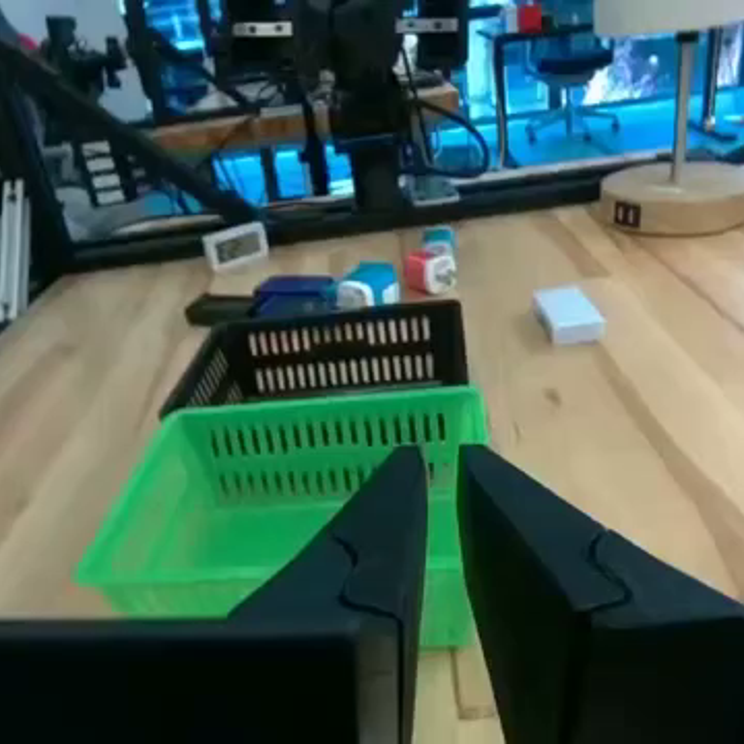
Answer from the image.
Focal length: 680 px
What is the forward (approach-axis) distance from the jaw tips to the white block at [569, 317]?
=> About 34.9 cm, forward only.
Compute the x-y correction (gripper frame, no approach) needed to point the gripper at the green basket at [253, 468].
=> Go 7.8 cm to the left and 10.8 cm down.
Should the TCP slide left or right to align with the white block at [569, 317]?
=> For the white block at [569, 317], it's right.
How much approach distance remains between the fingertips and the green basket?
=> 20.1 cm forward.
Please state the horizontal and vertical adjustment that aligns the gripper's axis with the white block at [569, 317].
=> Aligning the claw with the white block at [569, 317] in the tool frame takes 11.3 cm to the right and 7.3 cm down.
